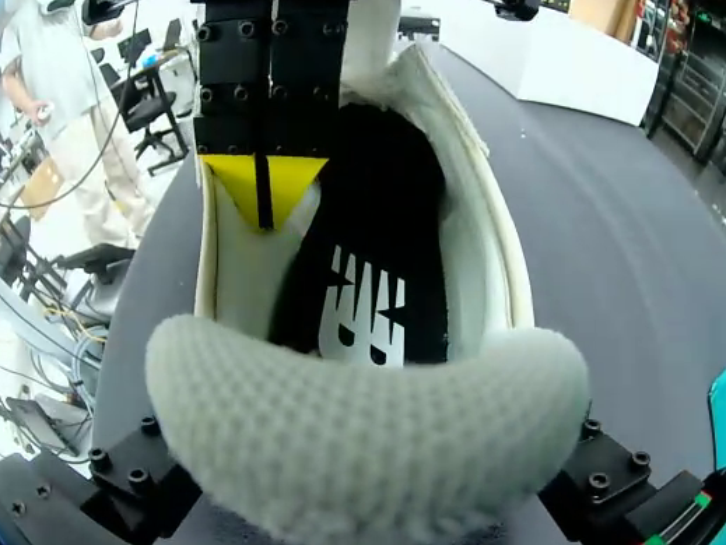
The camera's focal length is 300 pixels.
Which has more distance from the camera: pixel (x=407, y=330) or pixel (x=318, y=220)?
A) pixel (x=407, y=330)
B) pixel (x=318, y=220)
B) pixel (x=318, y=220)
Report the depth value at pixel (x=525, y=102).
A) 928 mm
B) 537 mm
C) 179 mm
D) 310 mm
D) 310 mm
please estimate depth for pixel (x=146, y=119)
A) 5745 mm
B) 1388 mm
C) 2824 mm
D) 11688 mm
B) 1388 mm
